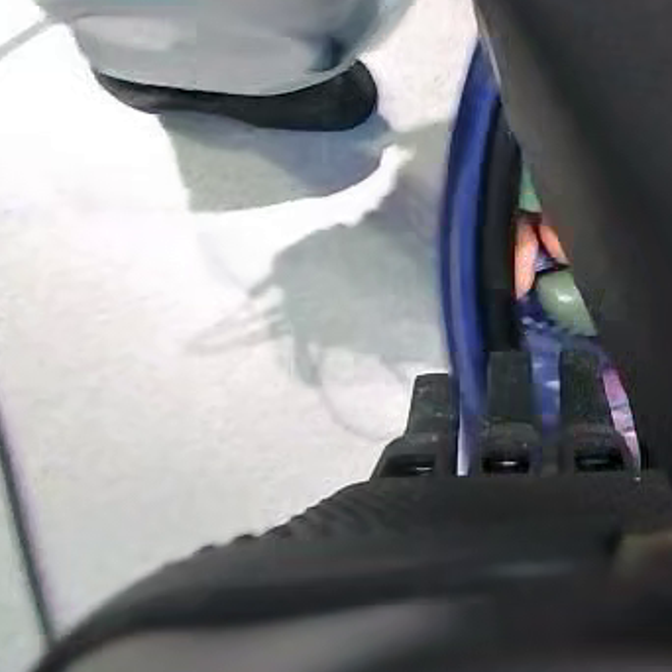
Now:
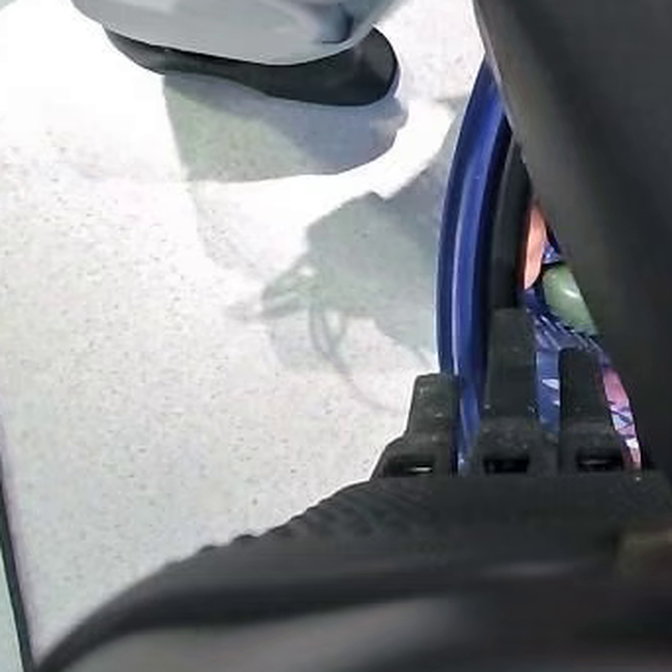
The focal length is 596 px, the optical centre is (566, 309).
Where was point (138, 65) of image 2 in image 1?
[128, 106]
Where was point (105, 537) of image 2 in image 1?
[128, 568]
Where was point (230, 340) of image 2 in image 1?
[237, 366]
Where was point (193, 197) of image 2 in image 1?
[191, 230]
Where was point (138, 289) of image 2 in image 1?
[144, 323]
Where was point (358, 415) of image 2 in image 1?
[367, 429]
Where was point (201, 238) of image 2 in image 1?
[202, 269]
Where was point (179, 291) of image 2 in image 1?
[184, 322]
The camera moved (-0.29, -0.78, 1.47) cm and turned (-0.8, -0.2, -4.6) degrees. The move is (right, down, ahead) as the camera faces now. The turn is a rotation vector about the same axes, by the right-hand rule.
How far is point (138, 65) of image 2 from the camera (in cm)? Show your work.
Match in image 1: (128, 106)
Lens distortion: small
With the camera's turn undone = (128, 106) rotated by (0.8, 0.2, 4.6) degrees = (147, 63)
Shift in x = 147 − 138 = 9 px, too small to triangulate
Depth ≈ 45.6 cm
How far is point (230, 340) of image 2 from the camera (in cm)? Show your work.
Match in image 1: (237, 366)
Lens distortion: small
With the camera's turn undone = (237, 366) rotated by (0.8, 0.2, 4.6) degrees = (237, 331)
Shift in y = 331 − 340 = -9 px, too small to triangulate
Depth ≈ 50.2 cm
